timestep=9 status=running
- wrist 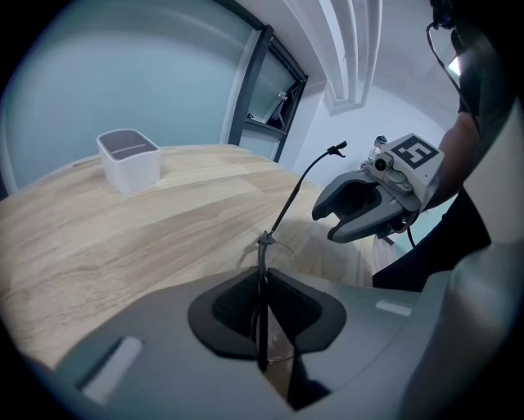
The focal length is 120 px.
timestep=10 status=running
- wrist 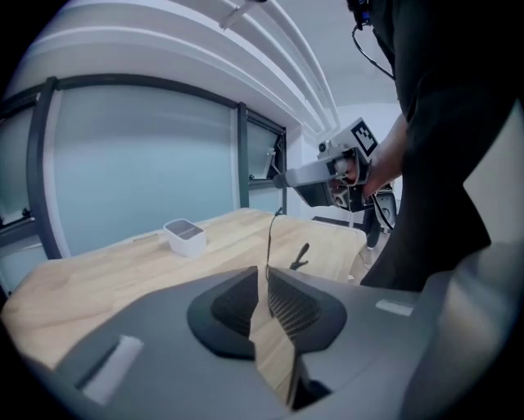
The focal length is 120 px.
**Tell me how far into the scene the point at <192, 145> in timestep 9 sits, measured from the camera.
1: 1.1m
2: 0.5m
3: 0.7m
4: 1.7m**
2: 0.5m

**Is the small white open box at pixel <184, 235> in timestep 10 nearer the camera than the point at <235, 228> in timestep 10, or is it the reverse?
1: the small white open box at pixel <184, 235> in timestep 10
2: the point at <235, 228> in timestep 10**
1: the small white open box at pixel <184, 235> in timestep 10

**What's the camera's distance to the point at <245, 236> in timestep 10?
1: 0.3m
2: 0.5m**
2: 0.5m

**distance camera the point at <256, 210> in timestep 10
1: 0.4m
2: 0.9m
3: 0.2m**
2: 0.9m

